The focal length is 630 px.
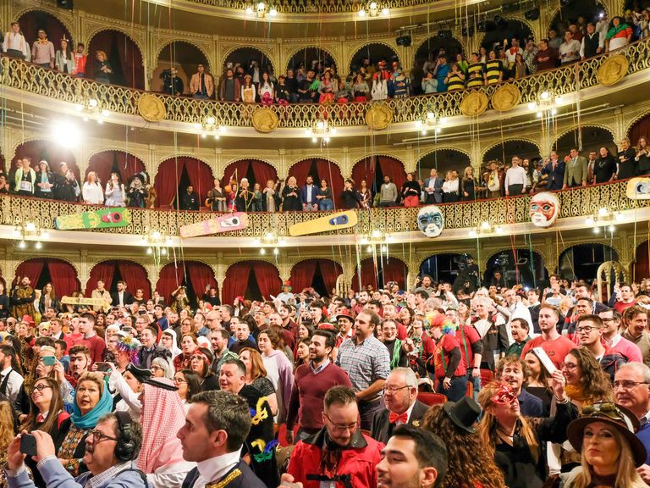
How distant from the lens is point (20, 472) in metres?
2.79

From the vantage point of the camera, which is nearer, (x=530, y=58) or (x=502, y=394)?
(x=502, y=394)

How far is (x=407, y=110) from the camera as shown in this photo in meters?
19.2

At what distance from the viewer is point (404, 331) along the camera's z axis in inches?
314

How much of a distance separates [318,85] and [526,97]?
6.53 meters

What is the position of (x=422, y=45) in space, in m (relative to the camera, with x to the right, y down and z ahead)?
(3.35, -6.81, 21.48)

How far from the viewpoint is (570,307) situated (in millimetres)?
8867

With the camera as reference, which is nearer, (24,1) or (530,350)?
(530,350)

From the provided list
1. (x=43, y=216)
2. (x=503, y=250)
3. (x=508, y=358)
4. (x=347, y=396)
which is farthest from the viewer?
(x=503, y=250)

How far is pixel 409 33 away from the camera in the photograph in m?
21.2

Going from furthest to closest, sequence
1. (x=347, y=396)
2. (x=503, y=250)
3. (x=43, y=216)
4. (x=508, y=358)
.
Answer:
(x=503, y=250) → (x=43, y=216) → (x=508, y=358) → (x=347, y=396)

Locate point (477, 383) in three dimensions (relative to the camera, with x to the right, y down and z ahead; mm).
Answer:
(1664, 1516, 6820)

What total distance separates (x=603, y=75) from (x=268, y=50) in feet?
36.5

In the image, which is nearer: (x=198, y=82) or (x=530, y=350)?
(x=530, y=350)

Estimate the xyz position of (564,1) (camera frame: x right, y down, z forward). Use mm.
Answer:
(7101, -7176, 18531)

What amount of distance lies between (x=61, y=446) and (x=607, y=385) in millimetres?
3221

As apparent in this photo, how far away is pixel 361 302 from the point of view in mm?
11641

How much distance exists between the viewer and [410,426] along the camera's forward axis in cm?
244

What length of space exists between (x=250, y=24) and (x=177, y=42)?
2.61 m

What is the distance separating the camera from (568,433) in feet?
8.51

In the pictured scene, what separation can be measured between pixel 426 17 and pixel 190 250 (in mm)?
10806

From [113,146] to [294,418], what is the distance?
54.8 ft

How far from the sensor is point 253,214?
1920cm
